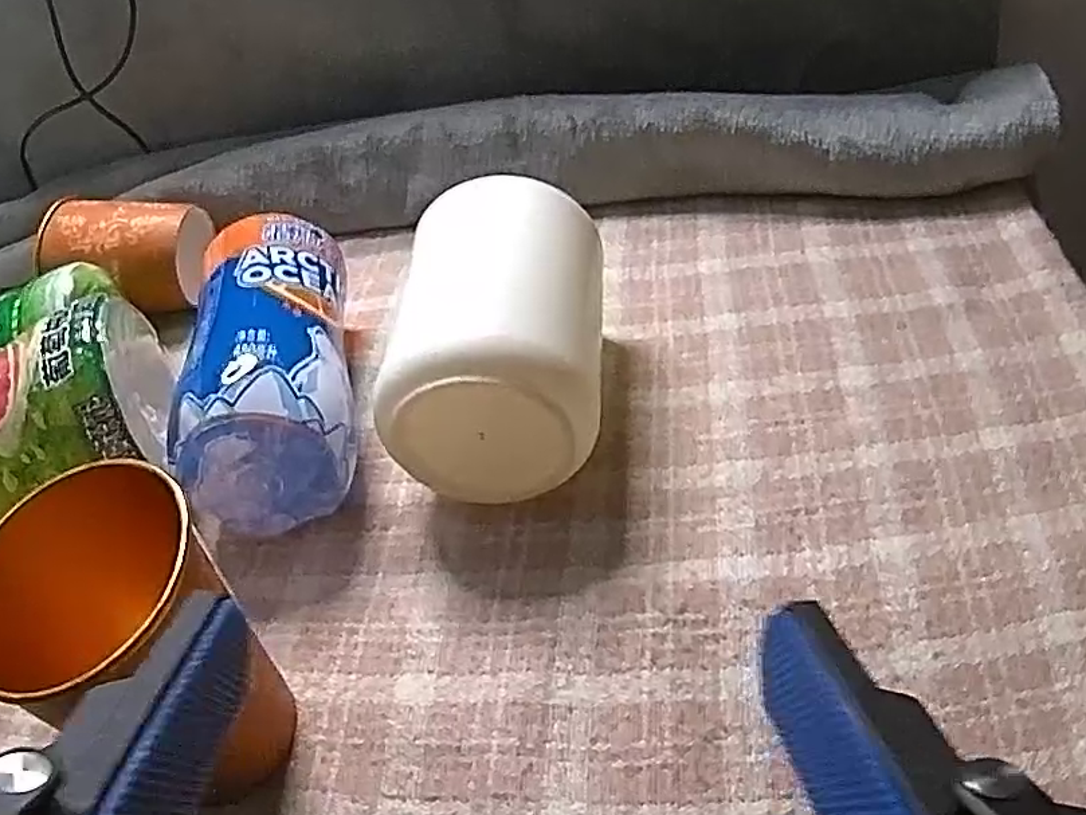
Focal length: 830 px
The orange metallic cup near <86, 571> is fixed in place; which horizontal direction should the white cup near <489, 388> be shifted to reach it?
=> left
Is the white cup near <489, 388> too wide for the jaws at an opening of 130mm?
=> no
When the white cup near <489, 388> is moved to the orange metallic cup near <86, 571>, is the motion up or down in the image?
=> down
